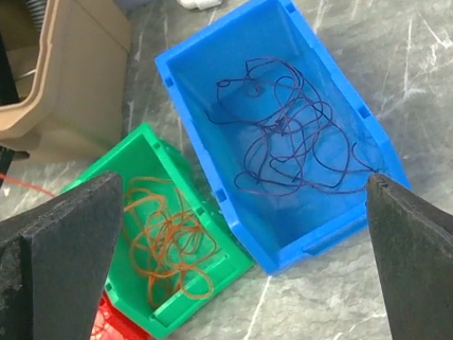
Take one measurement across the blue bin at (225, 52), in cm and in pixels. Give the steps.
Real size ≈ 15.1 cm
Edges: (206, 175), (352, 86)
Size in the image = sqrt((352 - 206)^2 + (175 - 86)^2) = 171 px
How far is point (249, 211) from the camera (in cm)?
44.5
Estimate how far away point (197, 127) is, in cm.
43.7
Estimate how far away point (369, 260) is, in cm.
44.8
